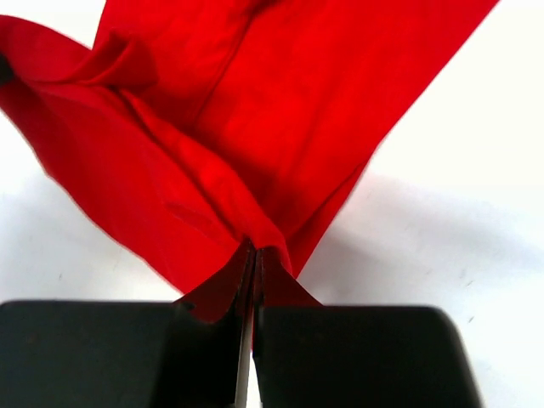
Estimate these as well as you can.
Q: From where this photo was taken, how far away is the spot at (521, 187)? No need to be exact. Reply in plain English.
A: It's about 0.18 m away.
Q: please estimate depth for the spot at (303, 117)
No need to be exact. Reply in plain English.
A: Approximately 0.21 m.
Q: Which object, the spot at (18, 38) or the spot at (58, 125), has more distance to the camera? Reply in plain English.
A: I think the spot at (58, 125).
Q: How far does the camera sit from the spot at (274, 163)? No need to be exact. Reply in plain English.
A: About 0.22 m from the camera.
Q: Is it more than 0.27 m from the camera to the spot at (310, 93)?
A: no
Q: Does the spot at (291, 48) sit beyond the 0.3 m mark from the camera?
A: no
